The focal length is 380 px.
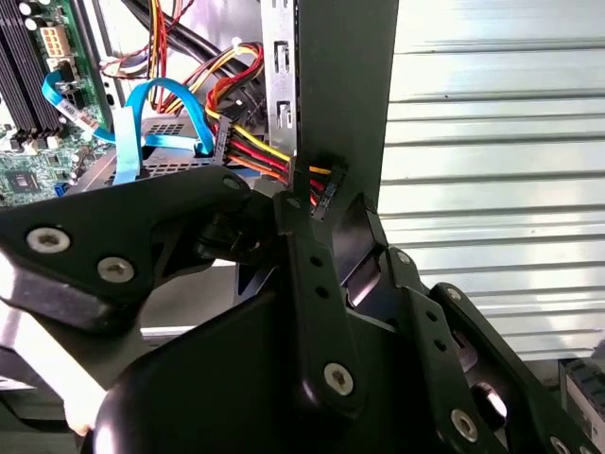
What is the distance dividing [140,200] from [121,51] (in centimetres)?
25.2

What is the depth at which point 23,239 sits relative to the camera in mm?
64

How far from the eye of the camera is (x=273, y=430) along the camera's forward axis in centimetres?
6.0

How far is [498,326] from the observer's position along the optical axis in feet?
1.61

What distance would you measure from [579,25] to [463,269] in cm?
25.4

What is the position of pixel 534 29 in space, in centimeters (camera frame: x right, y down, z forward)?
(18.6, -15.6, 29.5)

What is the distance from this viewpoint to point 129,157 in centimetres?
13.1

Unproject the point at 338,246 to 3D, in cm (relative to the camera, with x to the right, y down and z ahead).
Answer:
(1.5, 0.8, 14.5)

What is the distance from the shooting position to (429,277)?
0.44m

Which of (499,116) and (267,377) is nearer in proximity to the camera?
(267,377)

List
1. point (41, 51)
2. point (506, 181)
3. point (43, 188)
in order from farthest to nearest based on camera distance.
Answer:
point (506, 181)
point (43, 188)
point (41, 51)

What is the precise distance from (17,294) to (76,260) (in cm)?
1.0

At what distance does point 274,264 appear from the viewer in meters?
0.10

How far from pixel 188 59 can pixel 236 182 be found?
0.704 feet

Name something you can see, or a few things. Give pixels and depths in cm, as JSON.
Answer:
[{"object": "black power plug", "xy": [324, 185], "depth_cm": 15.3}]

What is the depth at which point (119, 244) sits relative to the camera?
0.07 m

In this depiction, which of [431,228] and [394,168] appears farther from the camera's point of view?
[431,228]

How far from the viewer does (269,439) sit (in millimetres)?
59
